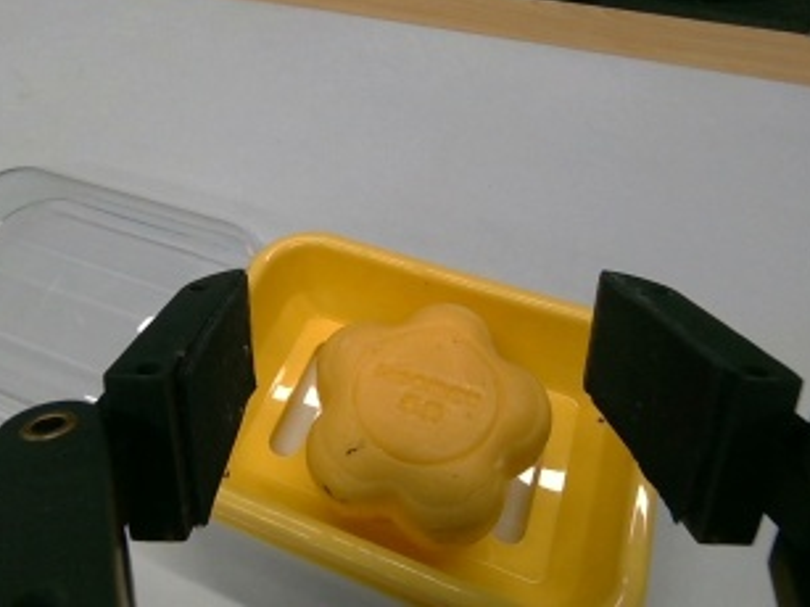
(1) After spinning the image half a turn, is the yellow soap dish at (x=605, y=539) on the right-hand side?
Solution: No.
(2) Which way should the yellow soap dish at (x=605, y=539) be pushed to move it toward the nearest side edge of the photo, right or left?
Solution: Right.
